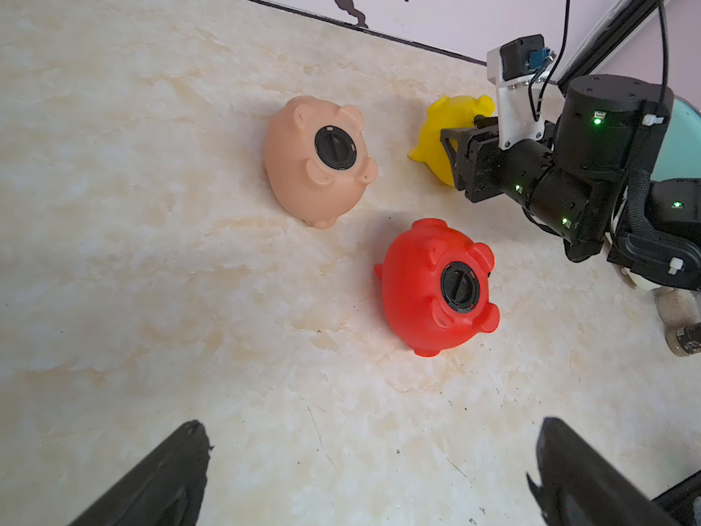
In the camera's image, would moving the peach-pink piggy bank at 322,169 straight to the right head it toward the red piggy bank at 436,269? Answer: yes
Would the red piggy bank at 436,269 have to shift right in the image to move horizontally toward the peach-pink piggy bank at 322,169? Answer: no
